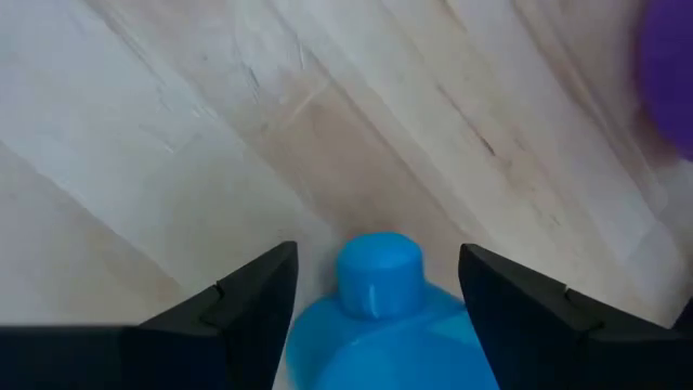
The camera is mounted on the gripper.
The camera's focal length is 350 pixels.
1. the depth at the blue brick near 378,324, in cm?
10.0 cm
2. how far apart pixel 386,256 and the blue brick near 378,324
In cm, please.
1.9 cm
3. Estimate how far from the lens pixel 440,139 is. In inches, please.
5.2 in
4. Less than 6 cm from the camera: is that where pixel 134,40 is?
Nope
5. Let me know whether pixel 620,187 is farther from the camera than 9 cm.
Yep
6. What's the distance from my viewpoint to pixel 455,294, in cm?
13.9 cm
